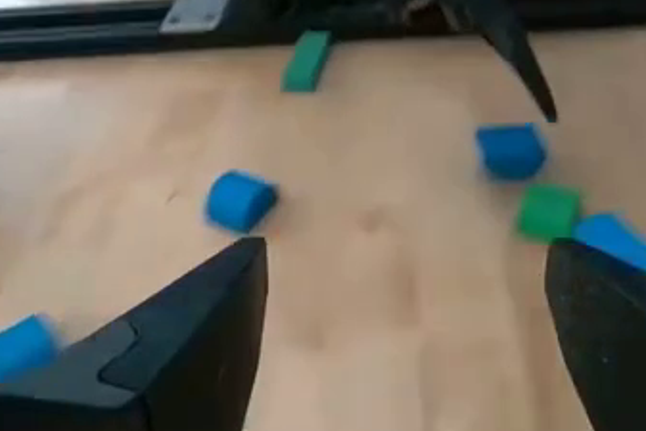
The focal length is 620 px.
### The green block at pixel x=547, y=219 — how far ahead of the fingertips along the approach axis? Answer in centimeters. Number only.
21.0

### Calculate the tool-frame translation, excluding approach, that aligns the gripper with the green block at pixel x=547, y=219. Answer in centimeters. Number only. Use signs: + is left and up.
(-9.8, -8.6)

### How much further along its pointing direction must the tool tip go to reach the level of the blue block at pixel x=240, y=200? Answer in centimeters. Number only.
23.7

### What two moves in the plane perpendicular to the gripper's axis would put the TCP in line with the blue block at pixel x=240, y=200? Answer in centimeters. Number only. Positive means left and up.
(+7.2, -8.6)

